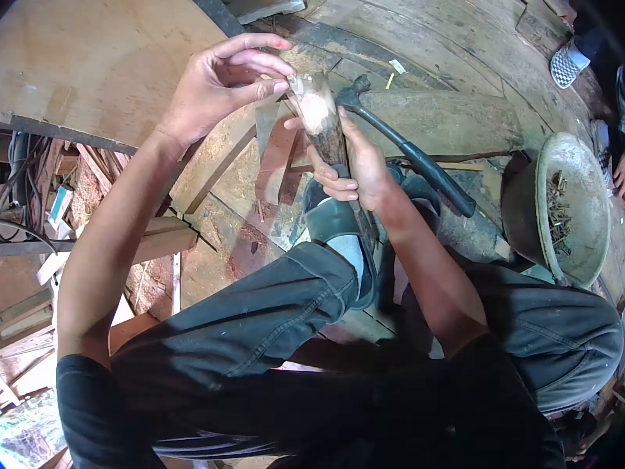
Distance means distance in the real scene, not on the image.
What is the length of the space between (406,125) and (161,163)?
39.3cm

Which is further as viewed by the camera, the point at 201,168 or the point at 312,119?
the point at 201,168

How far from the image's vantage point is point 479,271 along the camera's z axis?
0.321 metres

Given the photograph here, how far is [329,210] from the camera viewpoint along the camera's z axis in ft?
1.431

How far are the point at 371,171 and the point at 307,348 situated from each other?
1.453 feet

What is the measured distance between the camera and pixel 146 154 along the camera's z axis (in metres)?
0.169

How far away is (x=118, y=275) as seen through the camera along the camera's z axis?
0.581 feet

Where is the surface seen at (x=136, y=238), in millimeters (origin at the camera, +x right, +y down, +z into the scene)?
(-174, 4, 191)

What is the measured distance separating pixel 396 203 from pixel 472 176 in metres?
0.319

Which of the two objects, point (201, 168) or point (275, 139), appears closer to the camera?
point (275, 139)

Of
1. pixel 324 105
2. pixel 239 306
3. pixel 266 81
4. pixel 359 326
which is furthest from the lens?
pixel 359 326

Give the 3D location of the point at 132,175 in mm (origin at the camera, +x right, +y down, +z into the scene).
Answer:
(-157, -54, 163)

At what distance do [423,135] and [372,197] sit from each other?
210 millimetres

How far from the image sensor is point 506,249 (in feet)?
1.356

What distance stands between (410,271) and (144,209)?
310 millimetres

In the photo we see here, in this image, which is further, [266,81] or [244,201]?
[244,201]

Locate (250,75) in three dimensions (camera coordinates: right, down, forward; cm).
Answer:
(-6.6, -17.8, 21.9)

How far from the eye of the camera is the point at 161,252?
1.409ft

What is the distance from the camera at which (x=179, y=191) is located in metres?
0.533

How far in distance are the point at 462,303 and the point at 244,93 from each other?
1.087 feet

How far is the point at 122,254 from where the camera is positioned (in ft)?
0.572

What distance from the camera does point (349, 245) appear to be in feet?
1.351

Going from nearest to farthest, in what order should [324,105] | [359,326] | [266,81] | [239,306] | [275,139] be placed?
[266,81] → [324,105] → [239,306] → [275,139] → [359,326]
